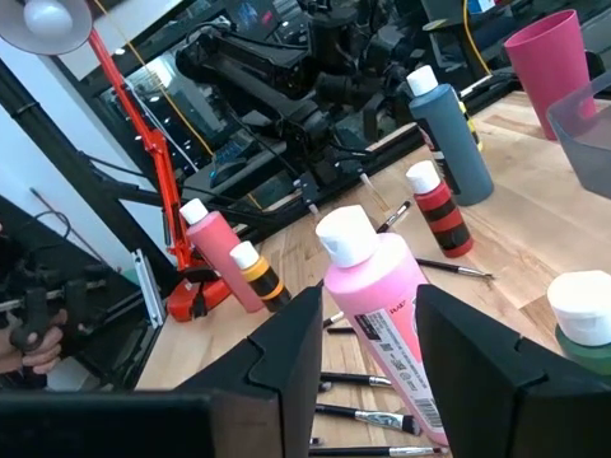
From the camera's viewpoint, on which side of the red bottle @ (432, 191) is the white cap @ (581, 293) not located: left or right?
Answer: Left
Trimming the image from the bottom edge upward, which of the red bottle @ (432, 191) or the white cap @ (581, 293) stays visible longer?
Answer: The red bottle
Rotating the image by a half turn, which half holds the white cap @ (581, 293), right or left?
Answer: Left
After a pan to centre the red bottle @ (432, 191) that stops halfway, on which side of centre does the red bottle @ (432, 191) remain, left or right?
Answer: Right
